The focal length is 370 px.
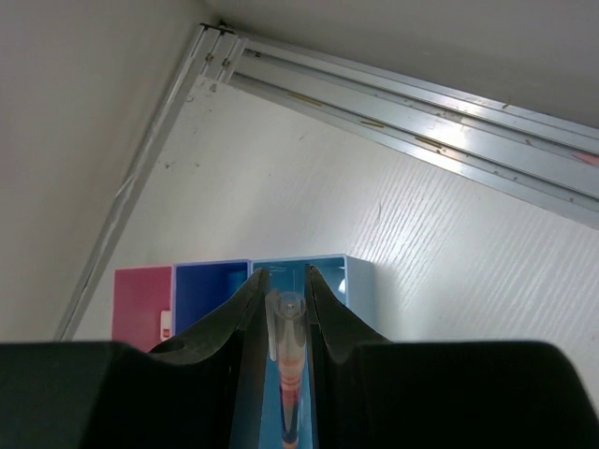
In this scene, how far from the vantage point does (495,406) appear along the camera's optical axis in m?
0.03

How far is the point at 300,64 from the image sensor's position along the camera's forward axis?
371 millimetres

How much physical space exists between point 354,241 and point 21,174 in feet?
1.11

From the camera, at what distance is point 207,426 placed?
5.7cm

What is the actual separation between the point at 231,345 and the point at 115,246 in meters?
0.43

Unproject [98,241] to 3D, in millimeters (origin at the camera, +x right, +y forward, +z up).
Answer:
(-255, 462, -18)

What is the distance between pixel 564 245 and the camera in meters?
0.25

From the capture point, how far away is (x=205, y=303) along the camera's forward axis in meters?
0.33

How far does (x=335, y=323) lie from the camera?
0.287 ft

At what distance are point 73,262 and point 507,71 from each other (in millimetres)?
505

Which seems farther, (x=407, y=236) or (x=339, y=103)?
(x=339, y=103)

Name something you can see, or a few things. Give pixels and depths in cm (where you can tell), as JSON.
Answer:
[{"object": "pen", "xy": [288, 379]}, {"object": "light blue tray", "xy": [360, 279], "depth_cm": 26.6}]

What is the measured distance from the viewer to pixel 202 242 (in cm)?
38.5

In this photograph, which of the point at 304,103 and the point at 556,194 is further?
the point at 304,103

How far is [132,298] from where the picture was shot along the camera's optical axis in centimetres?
34.1

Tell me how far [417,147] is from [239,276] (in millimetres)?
189

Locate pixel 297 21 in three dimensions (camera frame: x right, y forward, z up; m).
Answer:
(-0.004, 0.361, 0.202)
